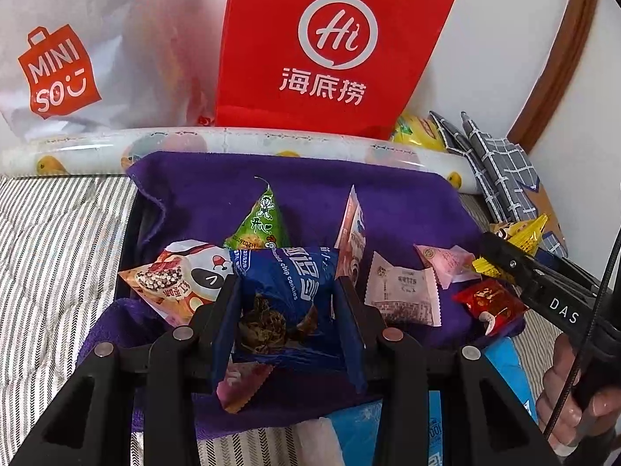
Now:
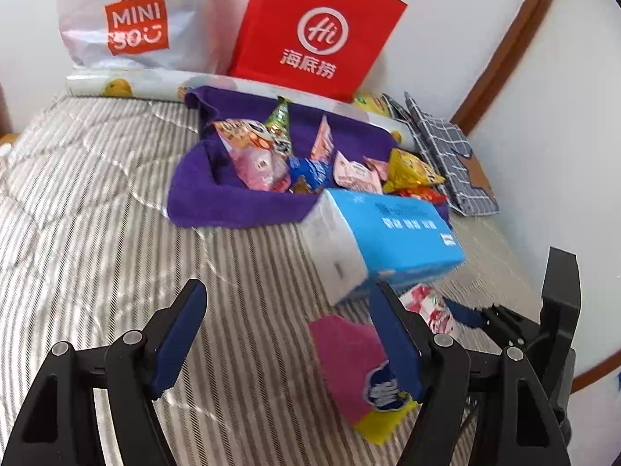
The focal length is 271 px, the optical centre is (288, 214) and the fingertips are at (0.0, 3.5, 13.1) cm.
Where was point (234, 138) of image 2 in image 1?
[167, 301]
